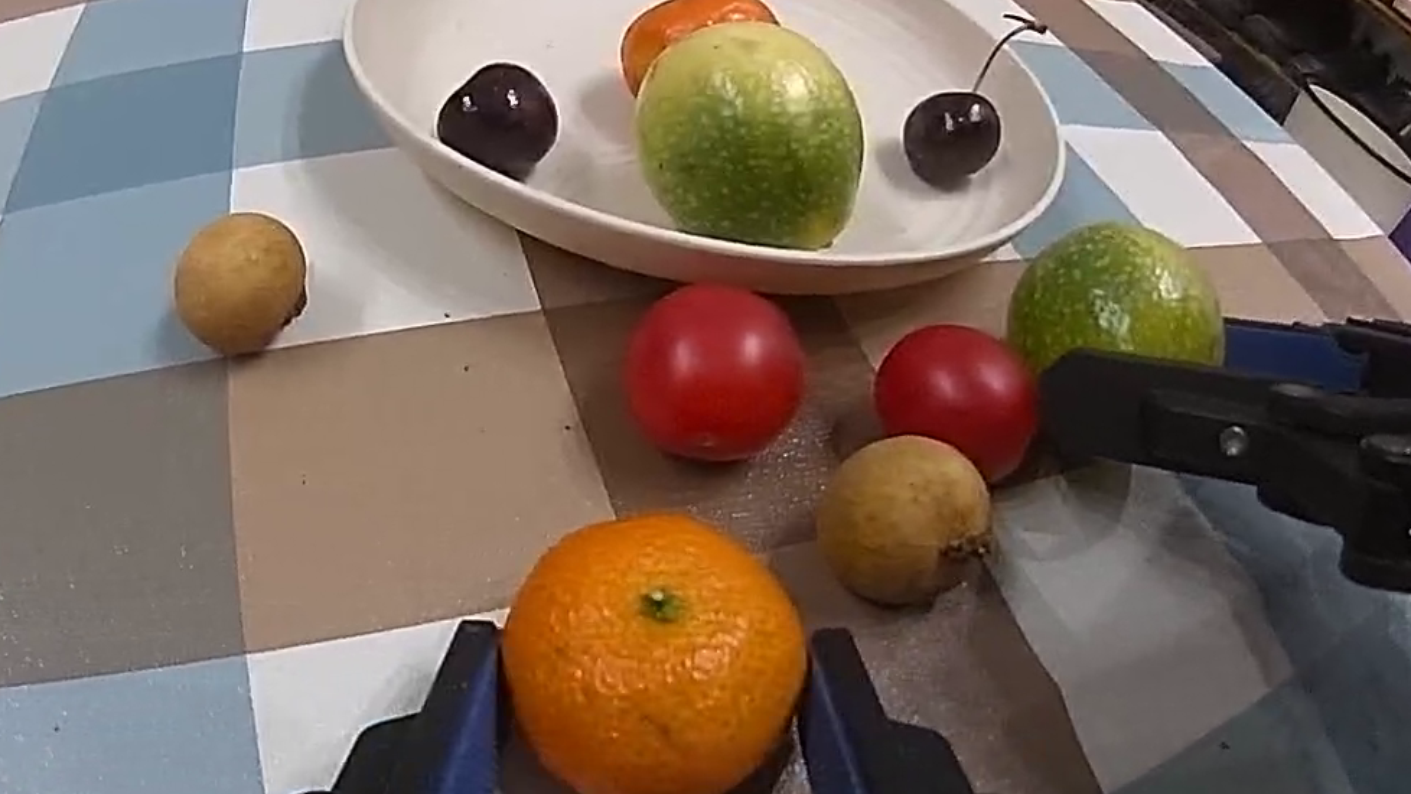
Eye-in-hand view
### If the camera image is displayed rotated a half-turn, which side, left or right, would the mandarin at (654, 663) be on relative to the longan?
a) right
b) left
a

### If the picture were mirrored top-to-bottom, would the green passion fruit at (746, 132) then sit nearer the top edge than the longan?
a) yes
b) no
b

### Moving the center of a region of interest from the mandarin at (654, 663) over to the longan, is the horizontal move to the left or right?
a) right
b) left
a

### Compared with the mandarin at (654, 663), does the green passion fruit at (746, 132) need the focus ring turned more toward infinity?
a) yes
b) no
a

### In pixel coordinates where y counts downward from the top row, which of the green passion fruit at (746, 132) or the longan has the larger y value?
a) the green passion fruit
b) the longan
b

